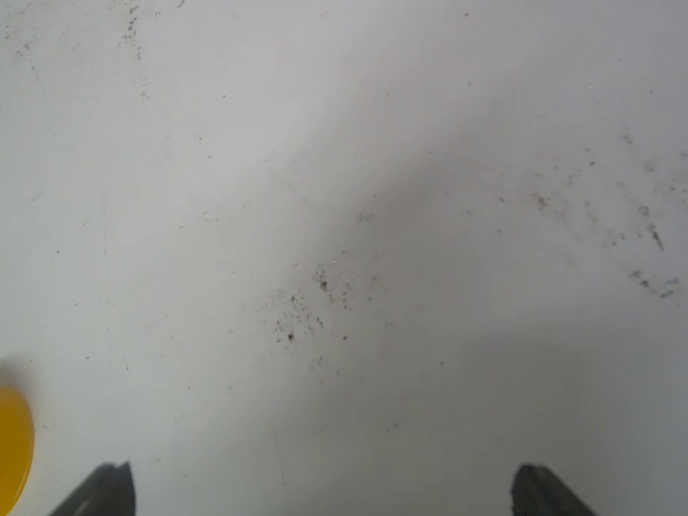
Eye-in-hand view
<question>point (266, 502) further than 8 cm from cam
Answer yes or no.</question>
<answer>yes</answer>
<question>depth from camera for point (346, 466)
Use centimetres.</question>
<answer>The camera is 16.3 cm from point (346, 466).</answer>
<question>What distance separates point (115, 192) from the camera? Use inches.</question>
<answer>Depth: 9.1 in.</answer>
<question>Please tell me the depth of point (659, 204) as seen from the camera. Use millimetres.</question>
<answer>147 mm from the camera.</answer>
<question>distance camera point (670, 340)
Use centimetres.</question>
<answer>Maybe 14.0 cm.</answer>
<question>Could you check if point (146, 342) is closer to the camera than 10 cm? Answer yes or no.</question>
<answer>no</answer>
